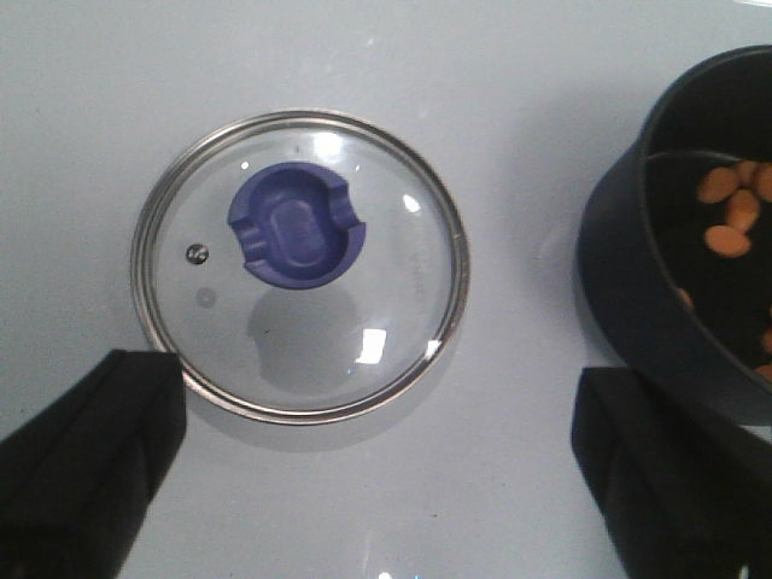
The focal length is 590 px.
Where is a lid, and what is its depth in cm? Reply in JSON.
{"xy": [302, 259], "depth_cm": 26.2}
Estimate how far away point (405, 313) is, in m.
0.311
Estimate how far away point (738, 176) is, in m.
0.347
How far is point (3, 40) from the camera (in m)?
0.343
